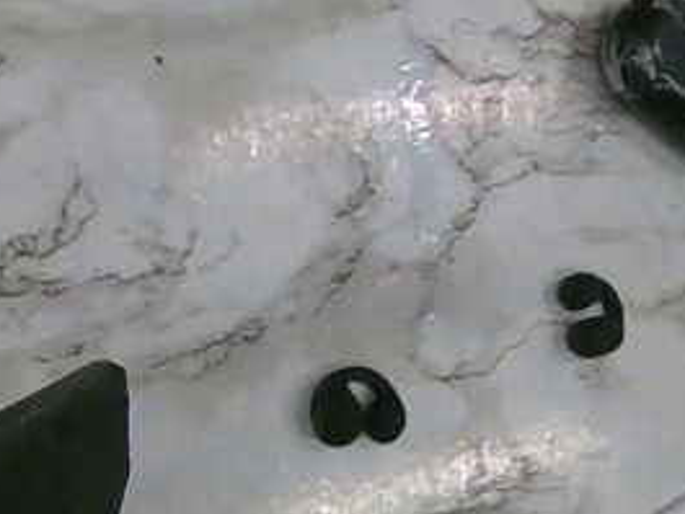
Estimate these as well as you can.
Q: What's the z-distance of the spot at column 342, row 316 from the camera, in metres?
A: 0.291 m.
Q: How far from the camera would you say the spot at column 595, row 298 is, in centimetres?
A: 30.8 cm.
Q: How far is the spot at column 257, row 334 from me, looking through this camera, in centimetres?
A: 28.3 cm.
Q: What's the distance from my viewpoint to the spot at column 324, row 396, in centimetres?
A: 27.9 cm.
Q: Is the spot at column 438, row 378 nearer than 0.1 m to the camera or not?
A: No.
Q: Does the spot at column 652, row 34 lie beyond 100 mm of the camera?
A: Yes.
